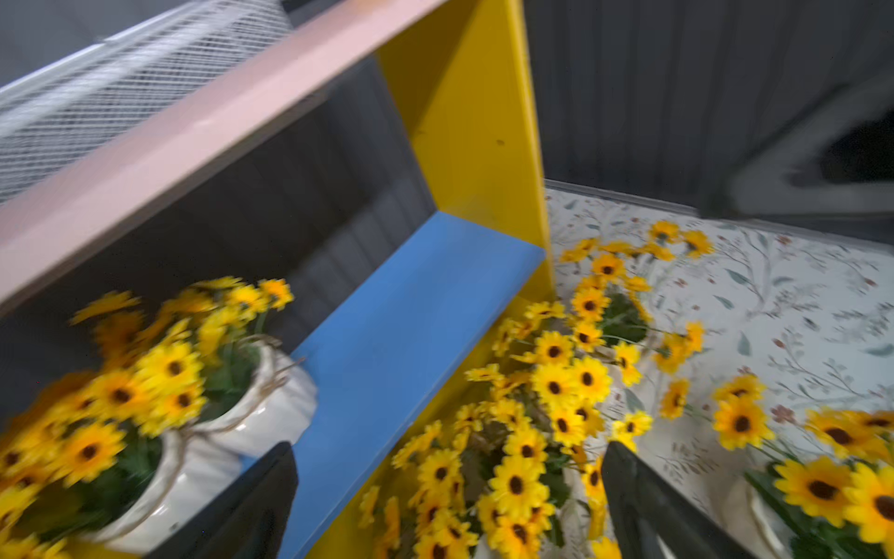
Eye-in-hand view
Tell me the along-axis distance from the gripper's tips to the sunflower pot near (x=271, y=416). (Unit: millimetres)

147 mm

fingertips—the bloom near (x=740, y=420) distance? (Unit: millimetres)

257 mm

L/R offset to the blue board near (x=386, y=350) from the tips? (Unit: millimetres)

69 mm left

I need to center on the sunflower pot near (x=271, y=416). Shift left or right?

left

